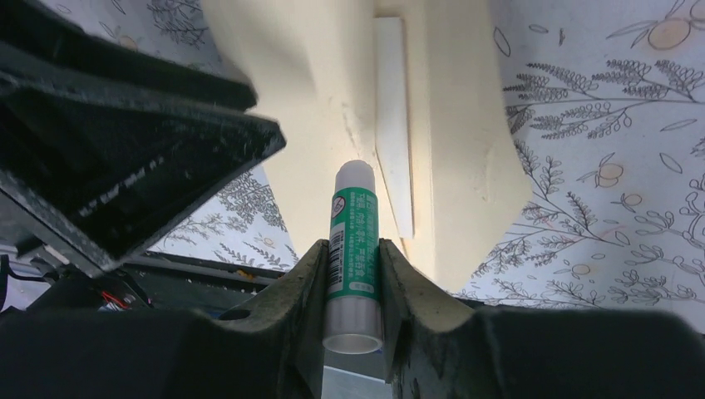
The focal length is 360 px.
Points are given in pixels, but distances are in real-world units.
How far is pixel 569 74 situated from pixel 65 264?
603 mm

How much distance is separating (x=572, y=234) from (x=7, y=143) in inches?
9.51

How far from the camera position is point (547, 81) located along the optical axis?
150mm

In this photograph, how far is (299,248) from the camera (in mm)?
285

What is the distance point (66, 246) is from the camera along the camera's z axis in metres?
0.12

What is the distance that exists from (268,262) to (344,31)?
0.693 feet

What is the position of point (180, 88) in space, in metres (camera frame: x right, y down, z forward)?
(-0.086, -0.057, 0.176)

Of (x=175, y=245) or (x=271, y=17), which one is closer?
(x=271, y=17)

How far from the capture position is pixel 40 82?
10.2cm

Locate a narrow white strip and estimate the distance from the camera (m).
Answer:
(391, 125), 0.187 m

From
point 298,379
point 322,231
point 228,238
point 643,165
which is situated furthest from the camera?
point 228,238

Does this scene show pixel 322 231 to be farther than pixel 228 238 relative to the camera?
No

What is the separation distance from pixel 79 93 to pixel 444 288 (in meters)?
0.23

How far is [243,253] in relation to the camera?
0.32 metres

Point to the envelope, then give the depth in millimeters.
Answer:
[465,166], 189 millimeters

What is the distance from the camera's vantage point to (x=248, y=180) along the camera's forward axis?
0.25m

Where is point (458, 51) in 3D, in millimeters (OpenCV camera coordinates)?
(44, -65, 153)

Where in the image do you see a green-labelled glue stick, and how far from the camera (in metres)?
(355, 233), 0.131 metres

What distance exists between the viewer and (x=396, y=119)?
18.4cm

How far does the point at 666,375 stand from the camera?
1.16 inches
